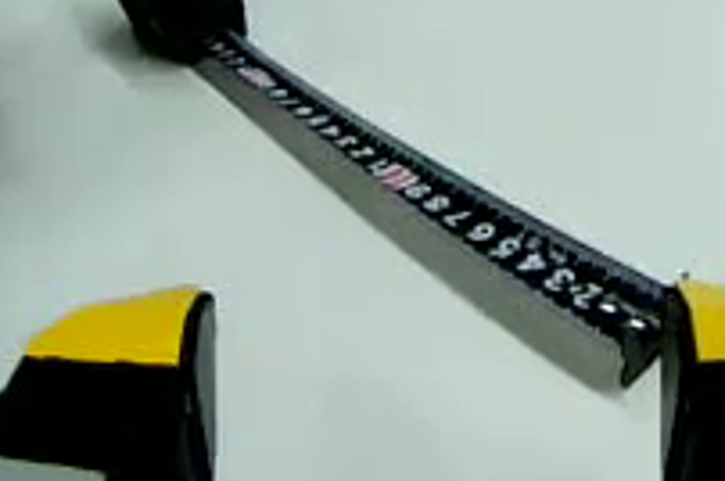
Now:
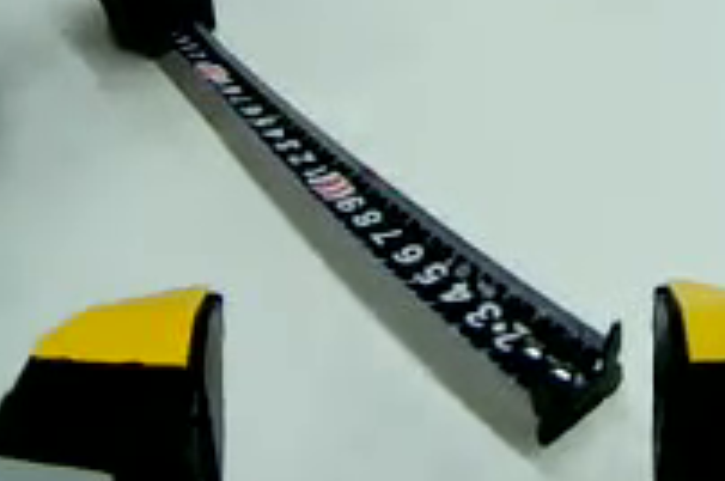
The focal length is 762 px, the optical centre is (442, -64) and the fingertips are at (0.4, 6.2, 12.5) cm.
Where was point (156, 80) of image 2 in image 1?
[192, 83]
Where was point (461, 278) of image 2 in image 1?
[533, 249]
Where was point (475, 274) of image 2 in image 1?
[546, 245]
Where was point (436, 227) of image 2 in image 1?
[502, 207]
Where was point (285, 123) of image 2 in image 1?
[338, 121]
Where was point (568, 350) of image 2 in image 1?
[641, 302]
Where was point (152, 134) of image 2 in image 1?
[194, 133]
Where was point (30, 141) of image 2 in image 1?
[71, 143]
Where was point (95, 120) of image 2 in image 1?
[130, 121]
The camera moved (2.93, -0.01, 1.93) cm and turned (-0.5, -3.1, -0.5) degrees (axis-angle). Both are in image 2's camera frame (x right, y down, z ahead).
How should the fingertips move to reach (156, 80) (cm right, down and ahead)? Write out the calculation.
In image 1: (192, 83)
Lens distortion: too large to triangulate
Depth by eye ≈ 30.4 cm
Right of the camera ≈ -12.2 cm
Down from the camera ≈ 6.1 cm
Offset = (right, down, depth) - fingertips = (-12.2, 6.1, 30.4) - (0.4, 6.2, 12.5) = (-12.6, -0.1, 17.9) cm
Between the fingers? no
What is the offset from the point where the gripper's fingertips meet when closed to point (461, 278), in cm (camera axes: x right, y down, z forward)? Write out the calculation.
In image 1: (533, 249)
Lens distortion: significant, but it mostly cancels in the depth
Corrected for the turn = (533, 249) rotated by (0.5, 3.1, 0.5) degrees = (572, 245)
Shift in x = 572 - 461 = 111 px
Pixels from centre = 572 - 442 = 130 px
Depth = (focal length × move right - pixels from centre × move ahead) / shift = (762 × 2.93 - 130 × 1.93) / 111 = (2232.66 - 250.9) / 111 = 1981.76 / 111 = 17.9 cm
Right of the camera ≈ 0.5 cm
Down from the camera ≈ 8.6 cm
Offset = (right, down, depth) - fingertips = (0.5, 8.6, 17.9) - (0.4, 6.2, 12.5) = (0.1, 2.4, 5.4) cm
Between the fingers? no
